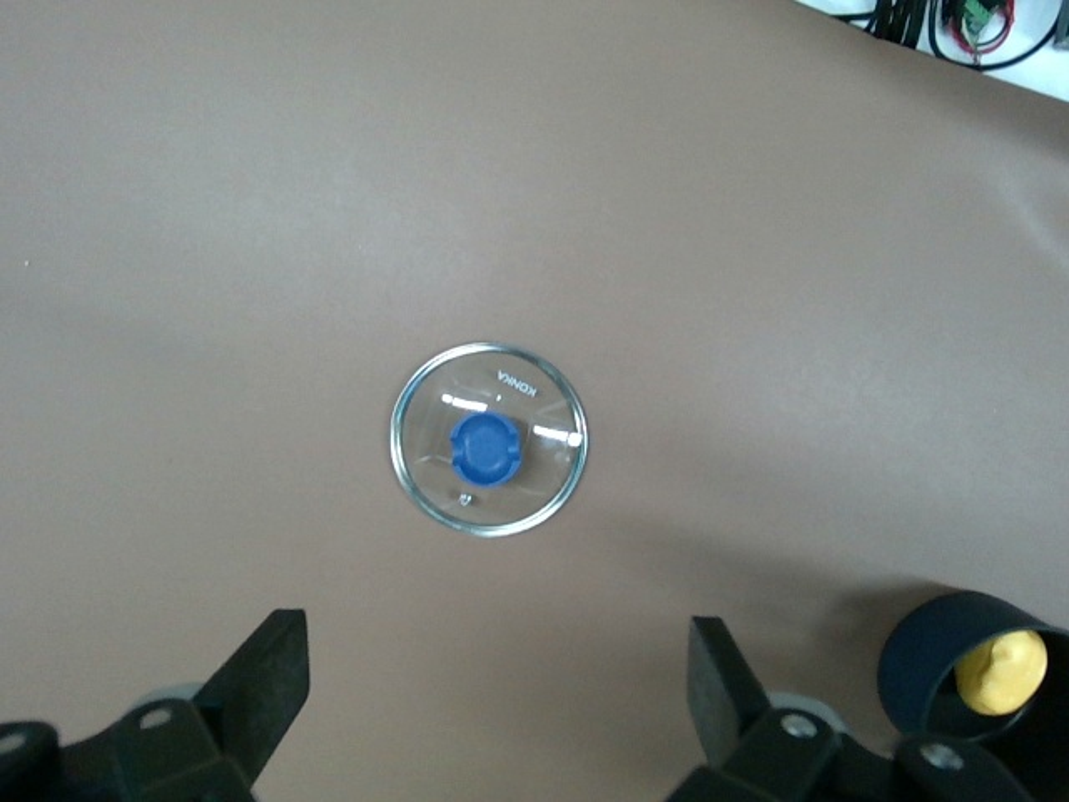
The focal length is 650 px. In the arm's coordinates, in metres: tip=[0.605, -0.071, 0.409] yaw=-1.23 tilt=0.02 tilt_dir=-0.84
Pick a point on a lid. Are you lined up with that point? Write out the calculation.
Lid: pixel (491, 440)
Spot straight below the gripper: (519, 449)
Gap right in the image ≈ -0.022 m
Gap up in the image ≈ 0.009 m
Image right, in the arm's axes = (cos(yaw), sin(yaw)) = (cos(-1.23), sin(-1.23)) = (0.334, -0.942)
Image up, in the arm's axes = (-sin(yaw), cos(yaw)) = (0.942, 0.334)
Move = gap right × image right + gap up × image up = -0.022 × (0.334, -0.942) + 0.009 × (0.942, 0.334) = (0.001, 0.024) m
Goal = tip + move = (0.605, -0.071) + (0.001, 0.024) = (0.606, -0.047) m
Length of the move = √(0.001² + 0.024²) = 0.024 m
Lined up (within 0.02 m)? 0.024 ≥ 0.02, so no
